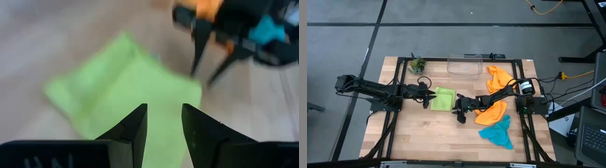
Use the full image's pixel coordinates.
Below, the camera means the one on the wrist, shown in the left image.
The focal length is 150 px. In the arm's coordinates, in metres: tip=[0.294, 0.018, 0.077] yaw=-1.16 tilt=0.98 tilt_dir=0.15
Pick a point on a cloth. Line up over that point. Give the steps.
Cloth: at (163, 107)
Spot straight below the gripper: (132, 140)
Error right in the picture ≈ 0.043 m
Error up in the picture ≈ 0.050 m
Picture right, in the arm's axes = (cos(yaw), sin(yaw)) = (cos(-1.16), sin(-1.16)) = (0.399, -0.917)
Picture up, in the arm's axes = (-sin(yaw), cos(yaw)) = (0.917, 0.399)
Move = error right × picture right + error up × picture up = 0.043 × (0.399, -0.917) + 0.050 × (0.917, 0.399) = (0.063, -0.019) m
New position = tip + move = (0.294, 0.018) + (0.063, -0.019) = (0.357, -0.001) m
Length of the move = √(0.063² + (-0.019)²) = 0.066 m
Lined up to begin with (within 0.02 m)? 0.066 ≥ 0.02, so no
